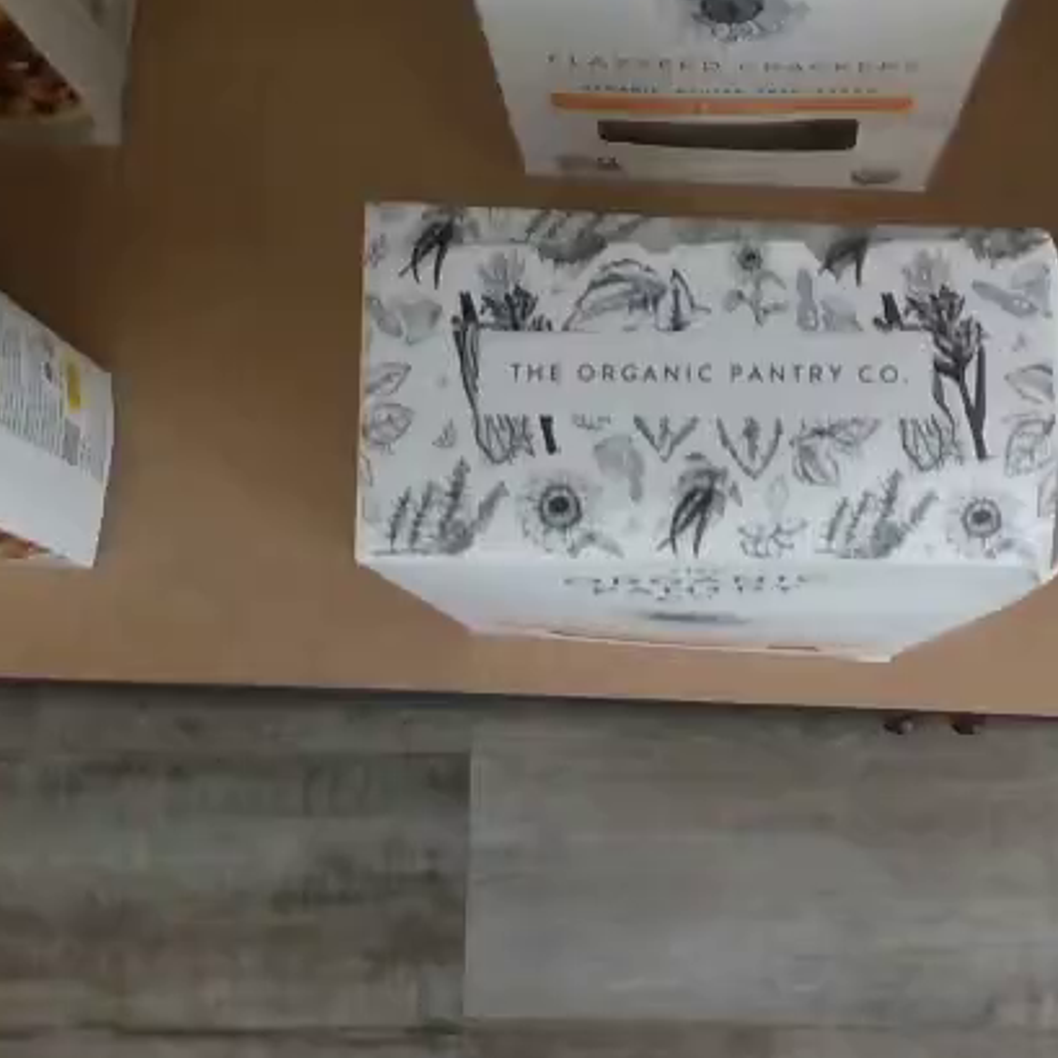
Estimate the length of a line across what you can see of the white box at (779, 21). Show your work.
True size ~ 11.7 cm
Endpoints: (485, 21), (997, 21)
Size in pixels = 997 - 485 = 512 px
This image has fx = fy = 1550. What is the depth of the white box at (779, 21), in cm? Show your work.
Depth = focal length * true size / size in pixels = 1550 * 11.7 / 512 = 35.4 cm
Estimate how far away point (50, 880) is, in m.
0.508
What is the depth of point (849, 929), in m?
0.497
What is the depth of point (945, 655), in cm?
44.1
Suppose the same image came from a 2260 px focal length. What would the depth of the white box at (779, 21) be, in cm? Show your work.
Depth = focal length * true size / size in pixels = 2260 * 11.7 / 512 = 51.6 cm
